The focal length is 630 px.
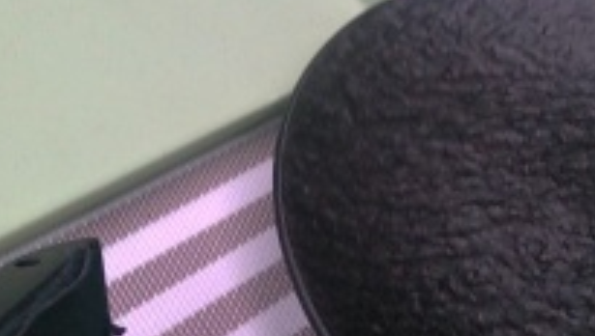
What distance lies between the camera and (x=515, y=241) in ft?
0.667

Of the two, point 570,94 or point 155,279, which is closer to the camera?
point 155,279

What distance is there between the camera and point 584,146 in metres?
0.229

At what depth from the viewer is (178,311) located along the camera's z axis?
190 millimetres

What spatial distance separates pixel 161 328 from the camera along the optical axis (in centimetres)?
18.6

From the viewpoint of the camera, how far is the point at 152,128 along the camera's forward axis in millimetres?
225

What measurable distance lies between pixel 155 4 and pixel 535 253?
172mm

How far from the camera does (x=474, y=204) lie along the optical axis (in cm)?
21.0

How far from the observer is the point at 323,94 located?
215 mm

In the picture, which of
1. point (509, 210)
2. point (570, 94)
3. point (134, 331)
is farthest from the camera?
point (570, 94)

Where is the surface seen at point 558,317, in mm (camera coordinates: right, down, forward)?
(82, 47, 189)

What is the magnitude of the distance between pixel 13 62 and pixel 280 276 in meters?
0.124

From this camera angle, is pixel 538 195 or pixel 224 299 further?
pixel 538 195

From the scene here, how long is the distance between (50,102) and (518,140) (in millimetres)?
166

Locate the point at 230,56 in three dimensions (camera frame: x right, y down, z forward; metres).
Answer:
(-0.025, -0.042, 0.248)

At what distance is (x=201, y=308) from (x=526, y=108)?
0.461ft

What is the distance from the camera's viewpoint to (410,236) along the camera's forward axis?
0.650ft

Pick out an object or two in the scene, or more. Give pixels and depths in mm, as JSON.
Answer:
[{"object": "plate", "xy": [544, 221], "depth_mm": 209}]
